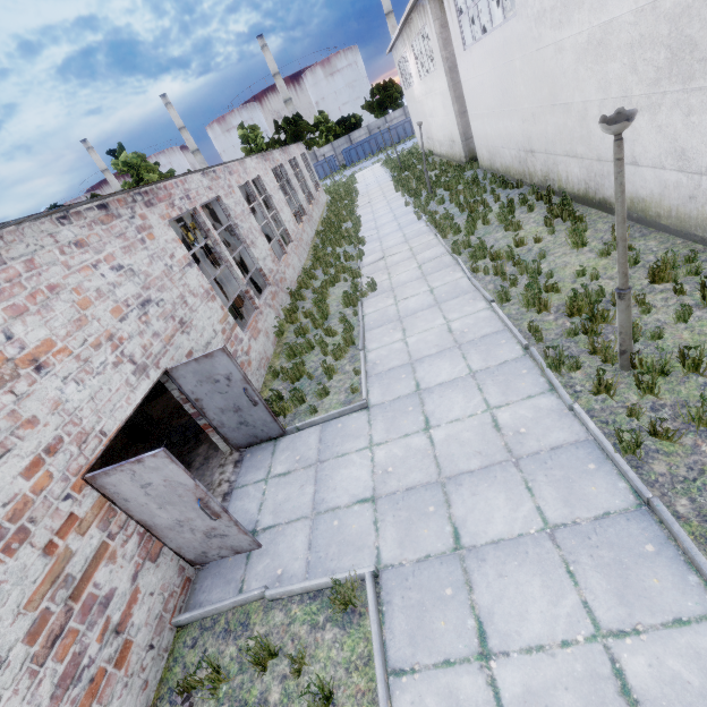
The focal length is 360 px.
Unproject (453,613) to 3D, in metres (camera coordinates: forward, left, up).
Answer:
(3.70, -1.03, -2.67)

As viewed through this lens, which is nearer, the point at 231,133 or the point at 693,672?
the point at 693,672

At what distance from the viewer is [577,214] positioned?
9924 mm

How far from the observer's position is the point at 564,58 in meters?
8.74

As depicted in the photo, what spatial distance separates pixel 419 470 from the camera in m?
5.28

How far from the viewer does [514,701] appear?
302 cm

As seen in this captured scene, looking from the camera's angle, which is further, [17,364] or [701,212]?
[701,212]

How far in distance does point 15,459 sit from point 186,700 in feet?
10.6

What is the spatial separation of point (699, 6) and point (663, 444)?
6.44 meters

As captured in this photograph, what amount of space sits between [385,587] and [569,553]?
6.61 ft

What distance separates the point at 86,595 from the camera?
13.1ft

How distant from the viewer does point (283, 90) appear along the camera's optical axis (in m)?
75.9

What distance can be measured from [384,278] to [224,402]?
280 inches

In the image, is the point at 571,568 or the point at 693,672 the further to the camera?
the point at 571,568

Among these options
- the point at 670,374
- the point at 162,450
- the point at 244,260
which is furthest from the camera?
the point at 244,260

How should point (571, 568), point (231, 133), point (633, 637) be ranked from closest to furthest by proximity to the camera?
point (633, 637), point (571, 568), point (231, 133)

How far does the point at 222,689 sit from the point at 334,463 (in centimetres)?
302

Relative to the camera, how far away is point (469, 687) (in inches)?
126

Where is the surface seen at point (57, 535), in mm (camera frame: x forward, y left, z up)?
(3930, 3193, -1961)

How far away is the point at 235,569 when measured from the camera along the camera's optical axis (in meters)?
5.22

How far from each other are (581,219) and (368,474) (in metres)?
8.62

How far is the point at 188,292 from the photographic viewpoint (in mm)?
7817

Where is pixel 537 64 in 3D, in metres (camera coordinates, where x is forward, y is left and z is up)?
(9.98, -5.07, 7.97)
